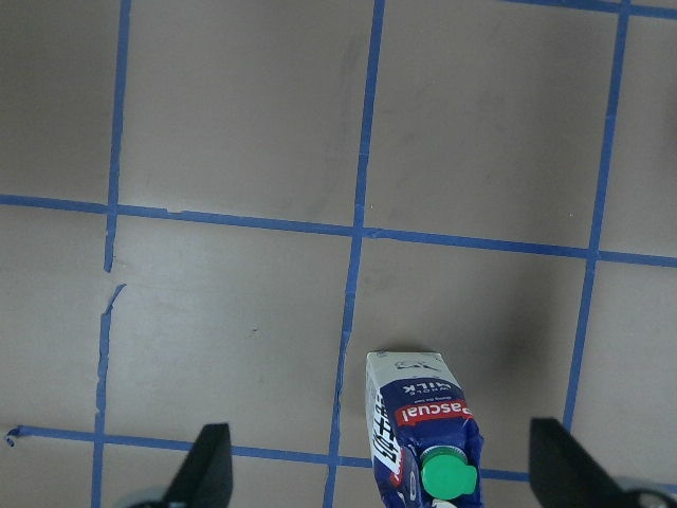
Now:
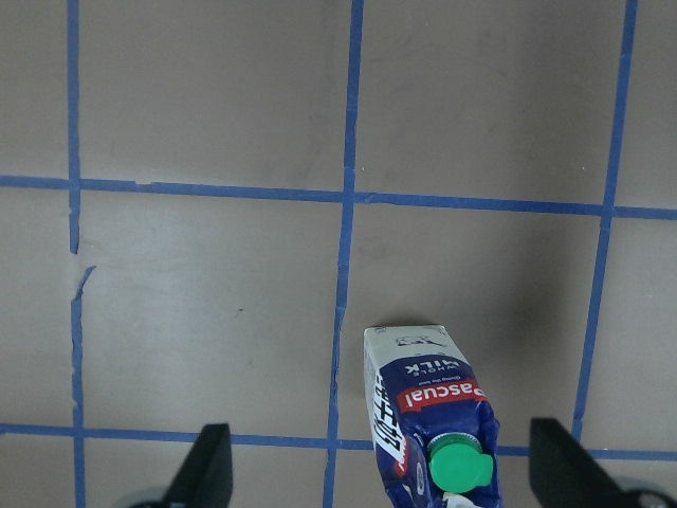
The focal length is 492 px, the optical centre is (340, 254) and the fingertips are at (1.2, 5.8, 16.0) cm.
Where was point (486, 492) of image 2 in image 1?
[470, 500]
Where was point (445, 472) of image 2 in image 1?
[435, 480]
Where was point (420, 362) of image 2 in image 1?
[416, 383]
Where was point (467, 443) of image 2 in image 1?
[454, 455]
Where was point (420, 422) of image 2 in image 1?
[414, 435]
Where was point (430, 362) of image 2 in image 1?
[425, 384]
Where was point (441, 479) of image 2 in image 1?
[431, 487]
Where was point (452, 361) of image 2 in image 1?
[444, 383]
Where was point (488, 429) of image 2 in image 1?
[473, 443]
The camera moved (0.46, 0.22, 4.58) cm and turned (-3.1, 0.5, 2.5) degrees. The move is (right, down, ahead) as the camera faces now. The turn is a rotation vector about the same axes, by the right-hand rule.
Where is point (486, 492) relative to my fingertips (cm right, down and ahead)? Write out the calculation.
Same point in image 1: (470, 500)
Lens distortion: small
Without the rotation = (470, 500) rotated by (3.1, -0.5, -2.5) degrees = (472, 461)
Shift in y = 461 - 492 = -31 px
Pixels from centre = 461 - 254 = 207 px
Depth = (focal length * move down - pixels from centre * move ahead) / shift = (492 * 0.22 - 207 * 4.58) / (-31) = (108.24 - 948.06) / (-31) = -839.82 / (-31) = 27.1 cm
Right of the camera = (x - centre x) * depth / focal length = (486 - 340) * 27.1 / 492 = 8.0 cm
Down from the camera = (y - centre y) * depth / focal length = (492 - 254) * 27.1 / 492 = 13.1 cm
Offset = (right, down, depth) - fingertips = (8.0, 13.1, 27.1) - (1.2, 5.8, 16.0) = (6.8, 7.3, 11.1) cm
Would the fingertips close on that exact spot? no
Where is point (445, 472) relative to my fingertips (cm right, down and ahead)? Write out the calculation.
Same point in image 1: (435, 480)
Lens distortion: small
Without the rotation = (435, 480) rotated by (3.1, -0.5, -2.5) degrees = (437, 444)
Shift in y = 444 - 472 = -28 px
Pixels from centre = 444 - 254 = 190 px
Depth = (focal length * move down - pixels from centre * move ahead) / shift = (492 * 0.22 - 190 * 4.58) / (-28) = (108.24 - 870.2) / (-28) = -761.96 / (-28) = 27.2 cm
Right of the camera = (x - centre x) * depth / focal length = (445 - 340) * 27.2 / 492 = 5.8 cm
Down from the camera = (y - centre y) * depth / focal length = (472 - 254) * 27.2 / 492 = 12.1 cm
Offset = (right, down, depth) - fingertips = (5.8, 12.1, 27.2) - (1.2, 5.8, 16.0) = (4.6, 6.3, 11.2) cm
Would the fingertips close on that exact spot? no
